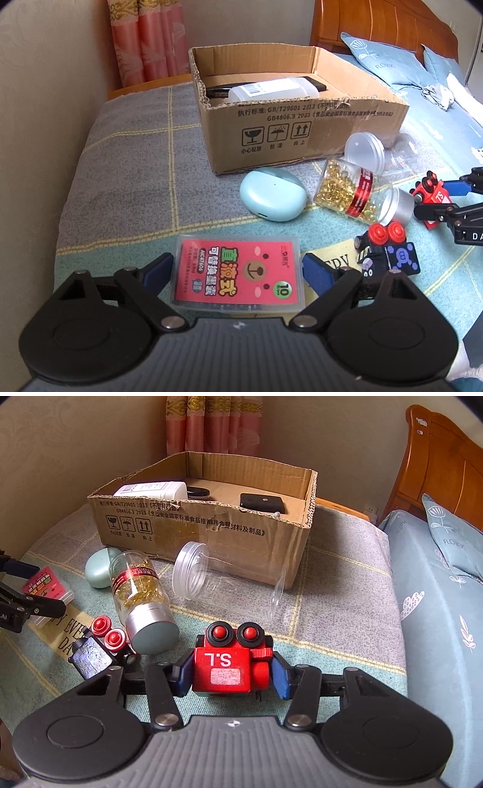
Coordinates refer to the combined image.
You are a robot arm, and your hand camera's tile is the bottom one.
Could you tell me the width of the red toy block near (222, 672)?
4.4 centimeters.
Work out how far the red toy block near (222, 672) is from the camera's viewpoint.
11.8 centimeters.
